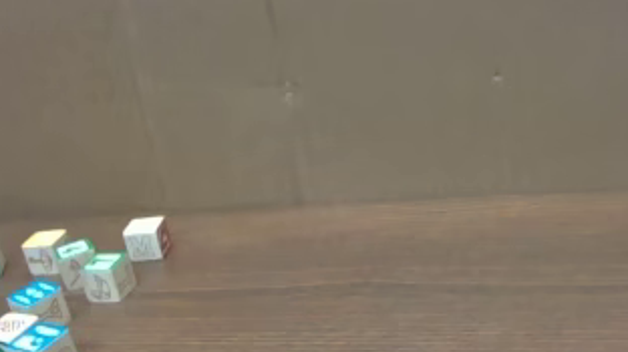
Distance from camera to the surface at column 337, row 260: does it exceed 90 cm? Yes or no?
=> No
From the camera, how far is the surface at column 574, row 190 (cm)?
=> 59.7 cm
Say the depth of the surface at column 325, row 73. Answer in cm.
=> 60.5 cm
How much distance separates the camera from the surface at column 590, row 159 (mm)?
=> 584 mm
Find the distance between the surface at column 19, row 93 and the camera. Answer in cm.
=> 68.7 cm
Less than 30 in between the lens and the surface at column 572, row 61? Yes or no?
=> Yes
